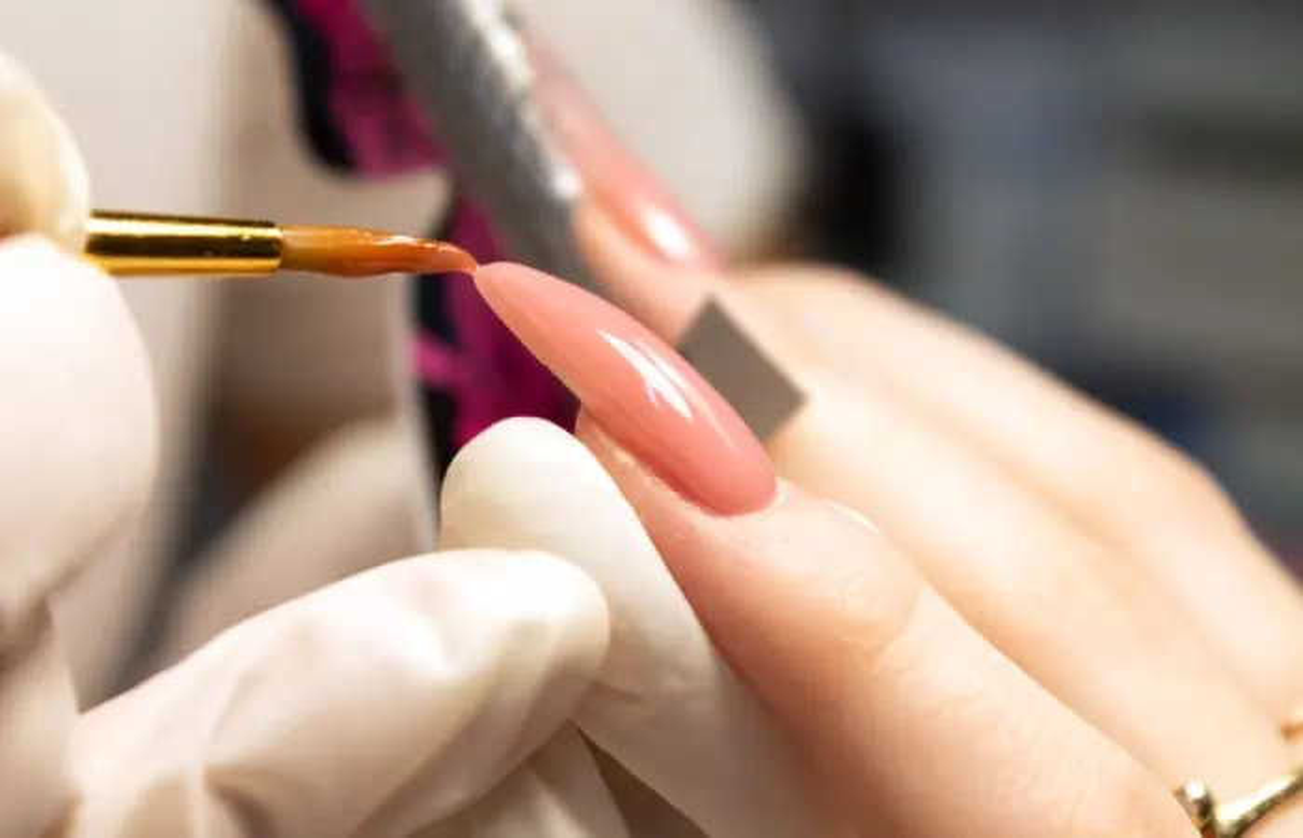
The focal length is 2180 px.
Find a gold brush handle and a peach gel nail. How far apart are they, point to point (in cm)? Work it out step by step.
Gold brush handle: pixel (181, 244), depth ≈ 12.6 cm
Peach gel nail: pixel (635, 388), depth ≈ 13.5 cm
Difference across the image ≈ 2.7 cm
Depth difference = 13.5 − 12.6 = 0.9 cm
Distance = √(difference across the image² + depth difference²) = √(2.7² + 0.9²) = 2.8 cm
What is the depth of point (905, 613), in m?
0.138
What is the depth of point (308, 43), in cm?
20.0
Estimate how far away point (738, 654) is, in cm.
13.4
